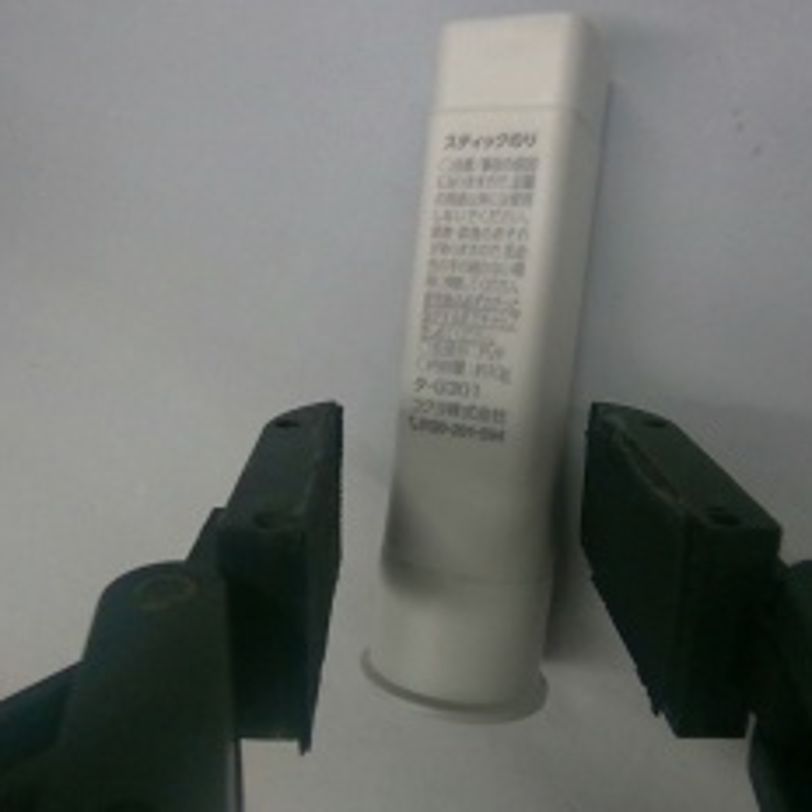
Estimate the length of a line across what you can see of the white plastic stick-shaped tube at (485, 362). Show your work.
Physical span ≈ 1.9 cm
Endpoints: (406, 355), (567, 371)
Apparent span = √((567 - 406)² + (371 - 355)²) = 162 px
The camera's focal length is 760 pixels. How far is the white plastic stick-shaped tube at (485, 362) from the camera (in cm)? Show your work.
Distance from the camera = focal length · physical span / apparent span = 760 · 1.9 / 162 = 8.9 cm
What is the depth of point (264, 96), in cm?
13.3
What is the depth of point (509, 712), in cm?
9.2
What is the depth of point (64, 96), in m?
0.15
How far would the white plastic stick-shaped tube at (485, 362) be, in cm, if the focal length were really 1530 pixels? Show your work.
Distance from the camera = focal length · physical span / apparent span = 1530 · 1.9 / 162 = 17.9 cm
